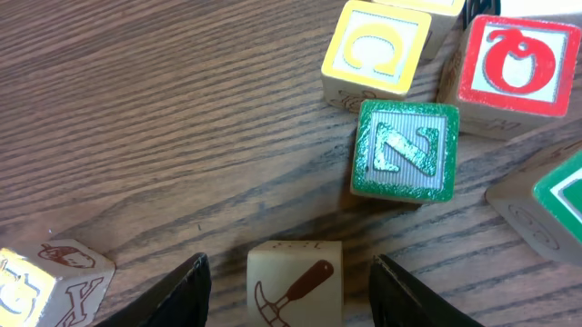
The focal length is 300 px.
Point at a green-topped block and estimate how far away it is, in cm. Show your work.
Position in the image: (405, 157)
Edge pixels: (356, 147), (456, 155)
Size in pixels = √((456 − 356)² + (155 − 147)²) = 100 px
True size ≈ 2.9 cm
Distance from the camera = focal length × true size ÷ size in pixels = 300 × 2.9 ÷ 100 = 8.7 cm
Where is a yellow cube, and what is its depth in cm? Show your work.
Position in the image: (370, 62)
Edge pixels: (330, 42), (415, 71)
Size in pixels = √((415 − 330)² + (71 − 42)²) = 90 px
True size ≈ 3.0 cm
Distance from the camera = focal length × true size ÷ size in pixels = 300 × 3.0 ÷ 90 = 10.0 cm
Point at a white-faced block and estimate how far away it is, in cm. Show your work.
Position in the image: (294, 267)
Edge pixels: (247, 283), (342, 283)
Size in pixels = 342 − 247 = 95 px
True size ≈ 3.0 cm
Distance from the camera = focal length × true size ÷ size in pixels = 300 × 3.0 ÷ 95 = 9.5 cm
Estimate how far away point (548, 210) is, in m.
0.081
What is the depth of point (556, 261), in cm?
9.7
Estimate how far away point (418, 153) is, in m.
0.090
